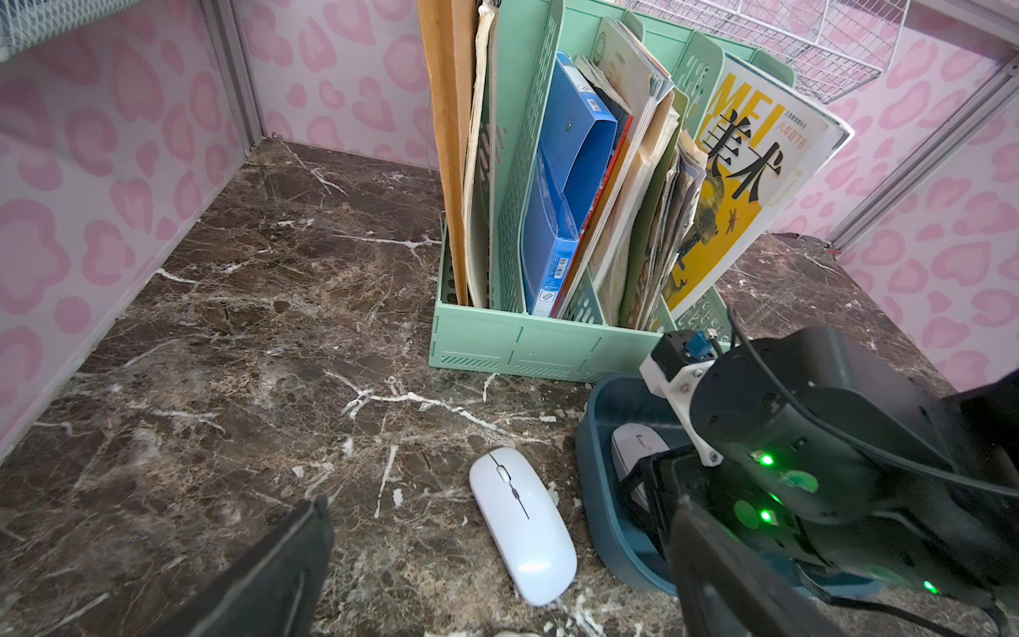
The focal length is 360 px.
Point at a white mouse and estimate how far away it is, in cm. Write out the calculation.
Location: (528, 532)
Edge pixels: (494, 539), (556, 509)
Size in the image = √((556 - 494)² + (539 - 509)²) = 69 px
Physical size ≈ 5.5 cm
Distance = focal length × physical size / size in the image = 360 × 5.5 / 69 = 28.7 cm
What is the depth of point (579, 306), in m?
0.398
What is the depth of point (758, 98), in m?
0.352
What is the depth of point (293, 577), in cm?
7.7
